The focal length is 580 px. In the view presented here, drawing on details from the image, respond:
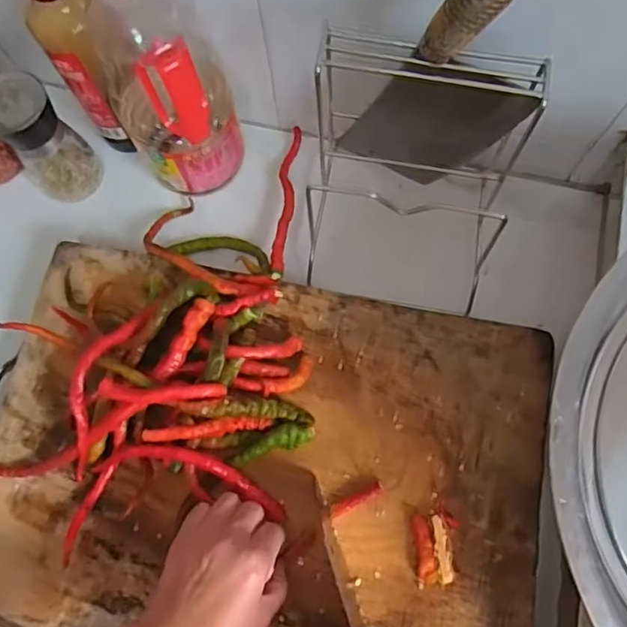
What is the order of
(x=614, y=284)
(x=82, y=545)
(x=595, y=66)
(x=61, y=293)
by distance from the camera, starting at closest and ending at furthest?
1. (x=614, y=284)
2. (x=595, y=66)
3. (x=82, y=545)
4. (x=61, y=293)

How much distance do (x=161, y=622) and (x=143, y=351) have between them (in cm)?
19.7

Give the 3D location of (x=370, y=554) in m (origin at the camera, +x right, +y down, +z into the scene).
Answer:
(0.045, 0.188, 0.466)

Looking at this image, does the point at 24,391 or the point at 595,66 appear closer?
the point at 595,66

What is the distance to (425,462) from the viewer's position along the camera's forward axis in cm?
48.0

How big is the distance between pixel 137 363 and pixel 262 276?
127mm

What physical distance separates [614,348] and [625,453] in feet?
0.22

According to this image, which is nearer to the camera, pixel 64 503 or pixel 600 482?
pixel 600 482

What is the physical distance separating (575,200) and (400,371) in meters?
0.26

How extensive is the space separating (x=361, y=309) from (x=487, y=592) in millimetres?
239

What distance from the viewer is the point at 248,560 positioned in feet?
1.29

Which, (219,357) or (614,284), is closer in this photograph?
(614,284)

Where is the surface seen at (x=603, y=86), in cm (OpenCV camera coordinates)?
(22.5, -17.6, 44.3)

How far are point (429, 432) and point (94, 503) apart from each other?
27.6 cm

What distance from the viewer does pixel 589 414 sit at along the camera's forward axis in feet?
1.28

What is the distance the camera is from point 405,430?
0.49m

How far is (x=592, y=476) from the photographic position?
15.18 inches

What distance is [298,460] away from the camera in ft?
1.62

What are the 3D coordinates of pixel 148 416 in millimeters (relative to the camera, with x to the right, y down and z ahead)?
(-136, 84, 485)

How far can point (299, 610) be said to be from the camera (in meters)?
0.46

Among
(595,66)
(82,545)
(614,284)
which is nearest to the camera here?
(614,284)

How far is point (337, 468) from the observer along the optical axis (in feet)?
1.61

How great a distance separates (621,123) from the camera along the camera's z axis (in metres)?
0.48
